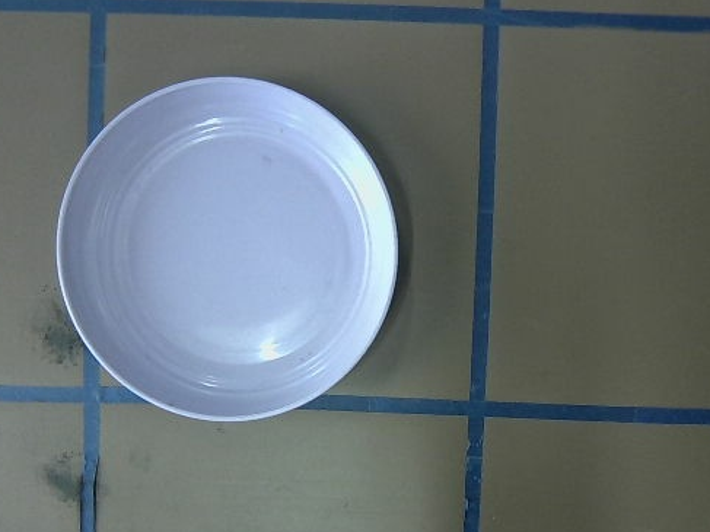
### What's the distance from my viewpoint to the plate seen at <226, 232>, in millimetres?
408

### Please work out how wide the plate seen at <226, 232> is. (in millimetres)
195

